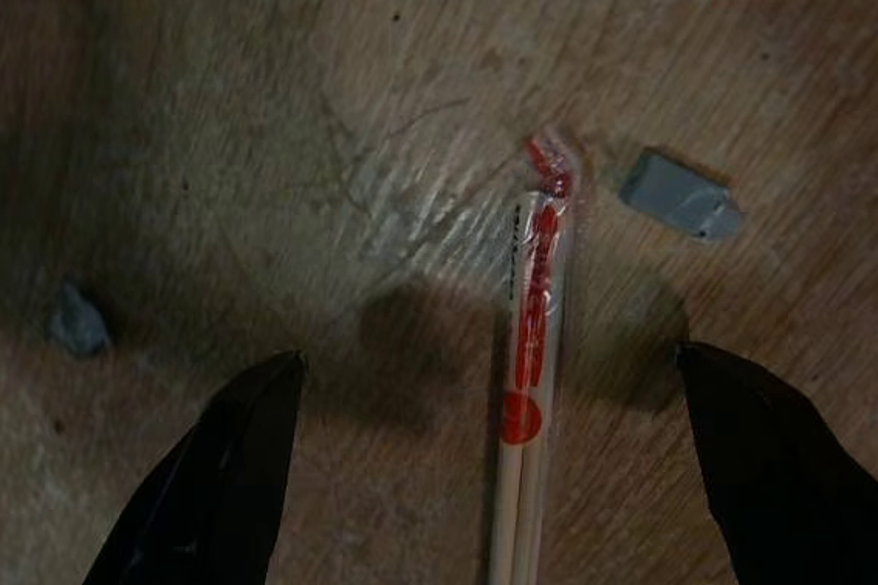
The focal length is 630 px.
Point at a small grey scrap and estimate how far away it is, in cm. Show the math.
Position in the image: (677, 194)
Edge pixels: (629, 172), (739, 225)
Apparent span = sqrt((739 - 629)^2 + (225 - 172)^2) = 122 px
Real span ≈ 1.9 cm
Distance from the camera = focal length * real span / apparent span = 630 * 1.9 / 122 = 9.8 cm
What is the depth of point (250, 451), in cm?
8.1
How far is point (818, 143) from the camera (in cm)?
9.6
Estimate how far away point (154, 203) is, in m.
0.118
